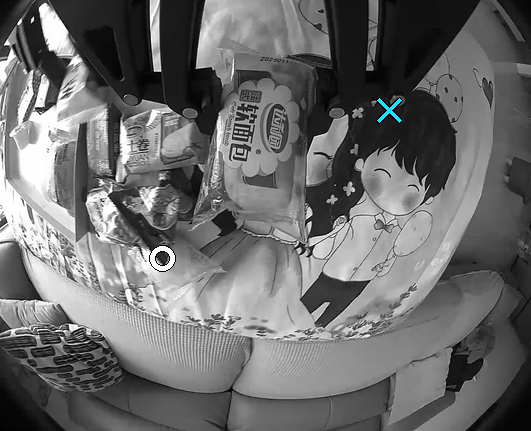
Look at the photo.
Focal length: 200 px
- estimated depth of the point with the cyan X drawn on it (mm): 162
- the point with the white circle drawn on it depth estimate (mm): 154
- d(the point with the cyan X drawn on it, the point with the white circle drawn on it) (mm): 255
